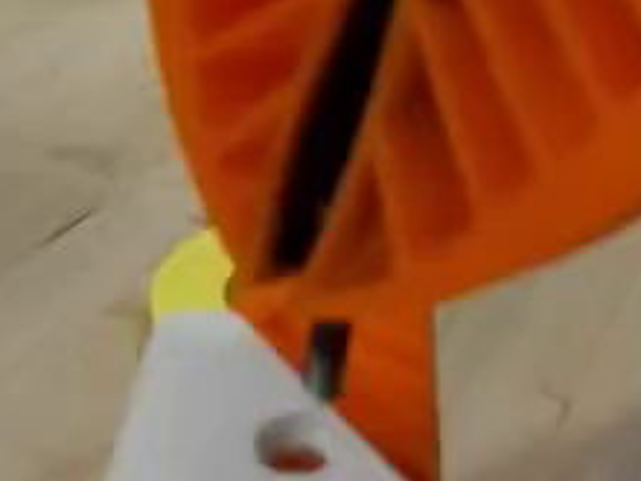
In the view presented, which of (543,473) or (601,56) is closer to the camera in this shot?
(601,56)

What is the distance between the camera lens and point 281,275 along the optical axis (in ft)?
0.469

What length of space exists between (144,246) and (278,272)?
304 mm

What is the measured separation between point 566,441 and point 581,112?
27.3 centimetres

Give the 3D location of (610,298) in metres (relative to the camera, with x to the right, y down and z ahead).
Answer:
(0.117, 0.024, 0.419)

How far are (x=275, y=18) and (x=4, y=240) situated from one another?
33.2cm

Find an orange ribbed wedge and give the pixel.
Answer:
(388,412)

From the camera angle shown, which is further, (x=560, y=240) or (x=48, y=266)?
(x=48, y=266)

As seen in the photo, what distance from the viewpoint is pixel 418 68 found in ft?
0.391

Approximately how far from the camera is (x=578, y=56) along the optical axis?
0.104 meters

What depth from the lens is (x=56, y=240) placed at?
43.9 centimetres

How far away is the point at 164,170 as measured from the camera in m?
0.479

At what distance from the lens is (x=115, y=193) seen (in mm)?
464

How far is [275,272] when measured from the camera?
0.142 m

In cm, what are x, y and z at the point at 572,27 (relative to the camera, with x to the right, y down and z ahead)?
(2.5, -2.1, 10.4)

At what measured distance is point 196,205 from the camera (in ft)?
1.511

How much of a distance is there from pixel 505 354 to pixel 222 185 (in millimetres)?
273

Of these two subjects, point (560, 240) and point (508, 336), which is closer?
point (560, 240)
